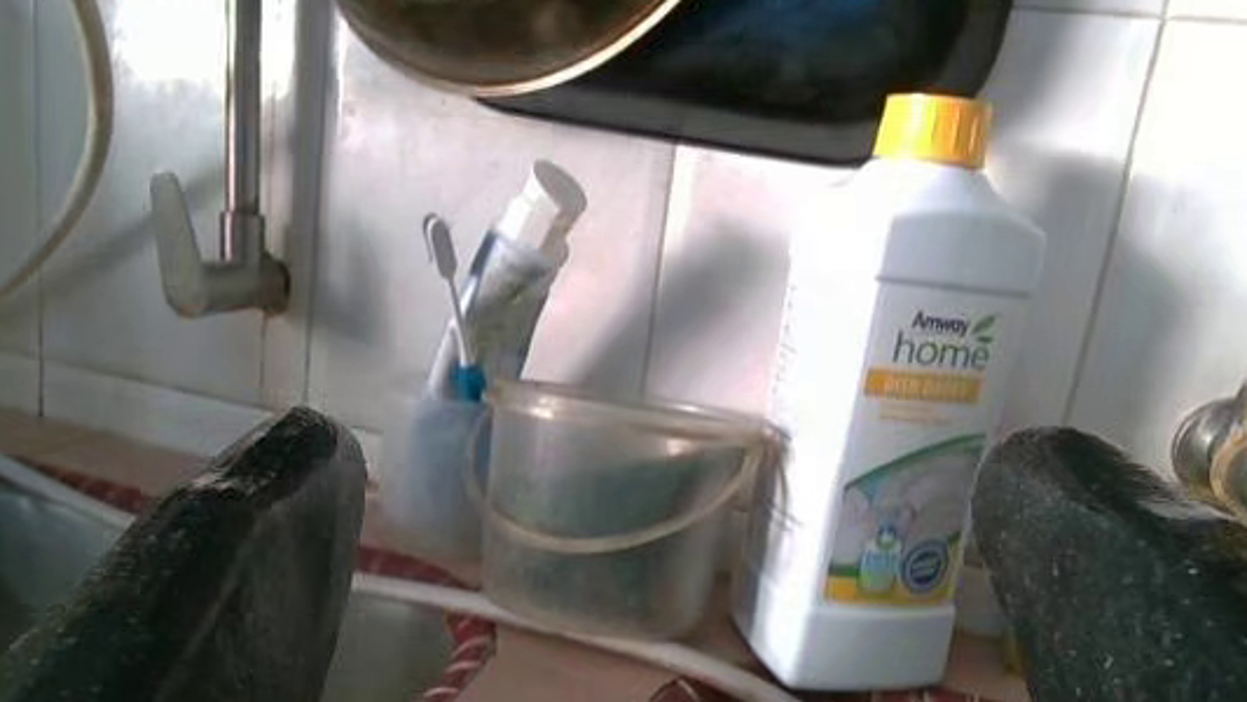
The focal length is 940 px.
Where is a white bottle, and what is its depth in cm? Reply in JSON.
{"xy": [913, 263], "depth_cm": 32.3}
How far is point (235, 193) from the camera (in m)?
0.475
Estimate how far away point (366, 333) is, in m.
0.504
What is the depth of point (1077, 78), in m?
0.385
